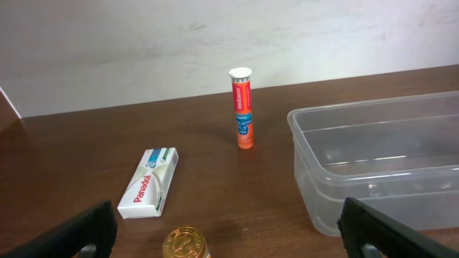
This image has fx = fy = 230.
[request] How wide is the white Panadol box located at (x=149, y=182) from the gripper's point of view? [centimeters] No need to be exact. Digits only.
[reply] 6
[request] The white Panadol box located at (x=149, y=182) — depth? [centimeters] No need to be exact. Digits only.
[reply] 32
[request] Work out which of the white cap located at (x=240, y=72) and the small gold-capped bottle located at (x=185, y=243) is closer to the camera.
[reply] small gold-capped bottle
